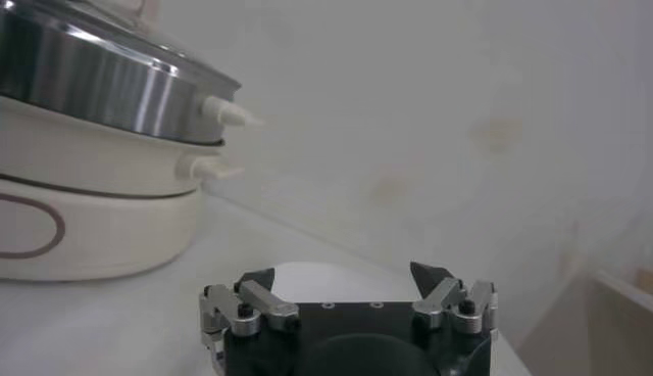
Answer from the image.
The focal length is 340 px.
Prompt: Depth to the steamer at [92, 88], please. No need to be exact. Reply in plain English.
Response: The steamer at [92, 88] has a depth from the camera of 25 centimeters.

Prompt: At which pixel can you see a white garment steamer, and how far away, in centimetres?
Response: This image doesn't seem to have a white garment steamer in it.

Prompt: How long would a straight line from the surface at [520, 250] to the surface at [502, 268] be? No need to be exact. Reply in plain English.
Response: The surface at [502, 268] lies at a distance from the surface at [520, 250] of about 5 centimeters.

